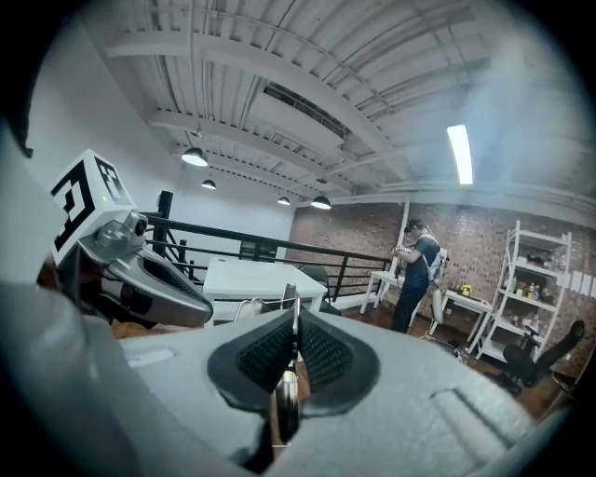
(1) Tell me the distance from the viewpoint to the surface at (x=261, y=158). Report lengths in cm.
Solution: Roughly 391.0 centimetres.
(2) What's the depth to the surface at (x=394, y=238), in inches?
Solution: Roughly 119.0 inches.
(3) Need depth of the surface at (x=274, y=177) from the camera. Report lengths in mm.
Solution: Roughly 4970 millimetres.
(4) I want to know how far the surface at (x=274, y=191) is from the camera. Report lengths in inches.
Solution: Roughly 263.8 inches.
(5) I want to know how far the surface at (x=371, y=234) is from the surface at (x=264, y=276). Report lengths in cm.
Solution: Roughly 342.9 centimetres.
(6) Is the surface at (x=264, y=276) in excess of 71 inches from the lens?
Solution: No.
